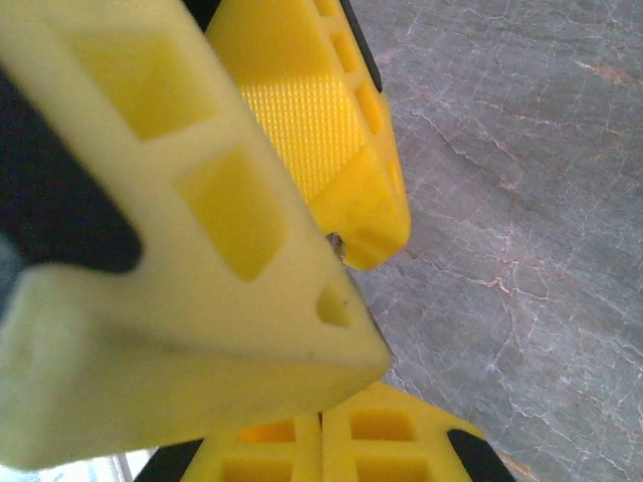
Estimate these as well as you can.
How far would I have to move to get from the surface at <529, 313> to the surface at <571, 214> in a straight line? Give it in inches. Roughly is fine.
Looks like 3 in.

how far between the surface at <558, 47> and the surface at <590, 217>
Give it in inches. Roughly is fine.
About 5 in.

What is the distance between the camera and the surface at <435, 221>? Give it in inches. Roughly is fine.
Roughly 11 in.

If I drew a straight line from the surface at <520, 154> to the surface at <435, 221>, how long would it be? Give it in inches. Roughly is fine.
It comes to 3 in.

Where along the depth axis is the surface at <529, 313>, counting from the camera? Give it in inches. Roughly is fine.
It's about 10 in away.

